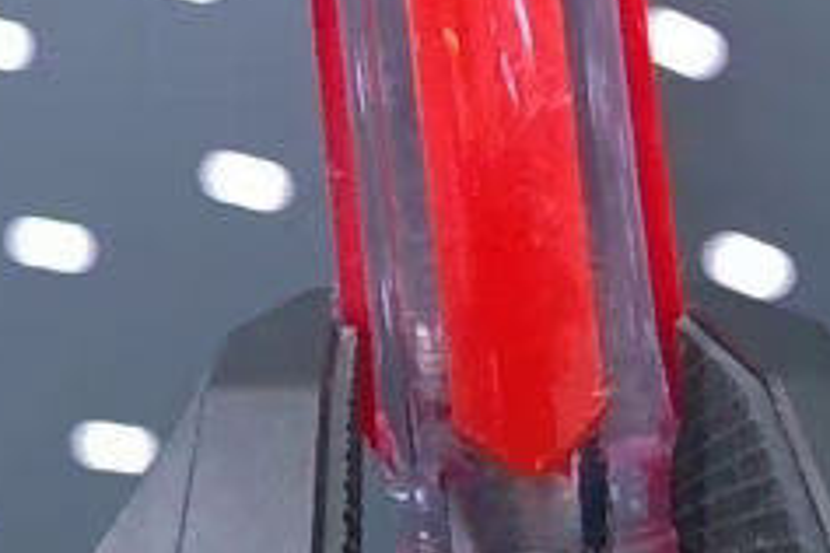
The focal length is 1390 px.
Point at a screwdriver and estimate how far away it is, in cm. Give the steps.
Pixel: (509, 281)
Opposite edges: (336, 297), (677, 261)
Size in pixels = √((677 − 336)² + (297 − 261)²) = 343 px
True size ≈ 2.3 cm
Depth = focal length × true size / size in pixels = 1390 × 2.3 / 343 = 9.3 cm
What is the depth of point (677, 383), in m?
0.09
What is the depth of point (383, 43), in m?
0.09
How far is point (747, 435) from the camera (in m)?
0.08
